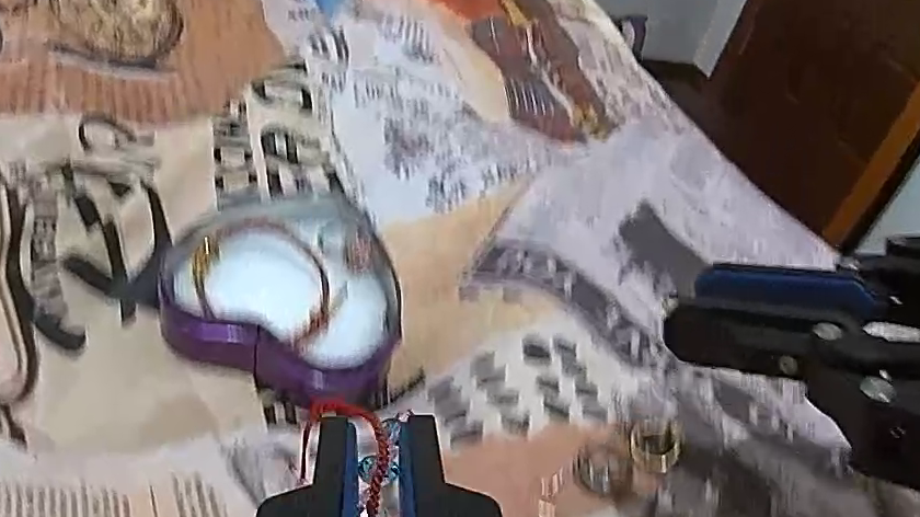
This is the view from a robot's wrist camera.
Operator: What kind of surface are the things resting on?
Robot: They are resting on a patterned cloth printed with lettering and pictures.
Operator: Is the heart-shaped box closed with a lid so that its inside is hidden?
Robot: No, the box is open and its white inside can be seen.
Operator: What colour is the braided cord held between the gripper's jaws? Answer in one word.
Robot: Red
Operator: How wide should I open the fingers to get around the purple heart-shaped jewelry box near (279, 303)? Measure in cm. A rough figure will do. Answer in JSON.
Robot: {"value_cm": 10}
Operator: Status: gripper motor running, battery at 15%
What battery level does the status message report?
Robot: 15%
